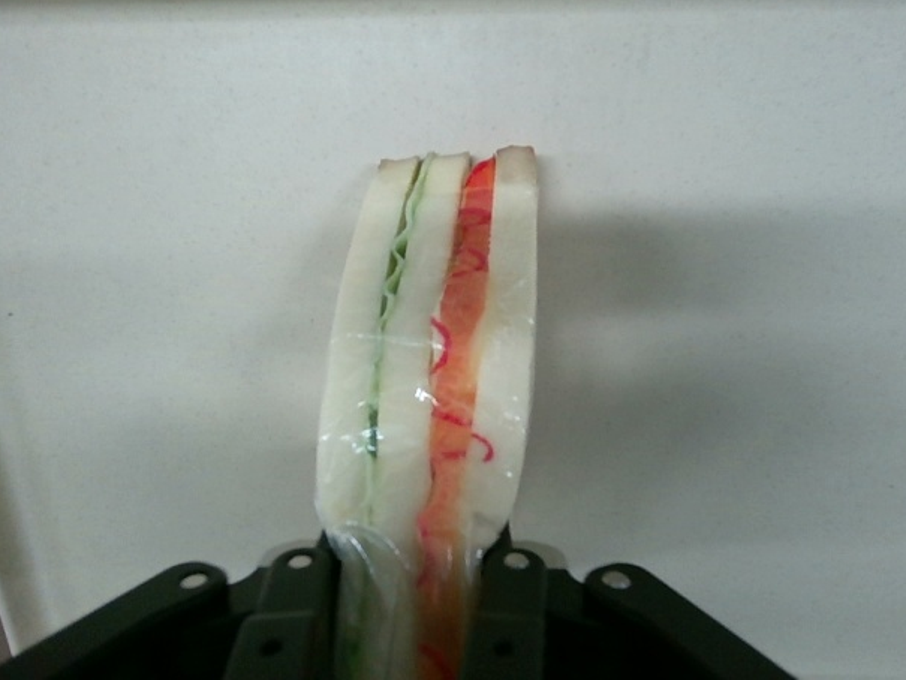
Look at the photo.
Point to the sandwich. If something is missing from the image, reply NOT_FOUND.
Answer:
(x=433, y=382)
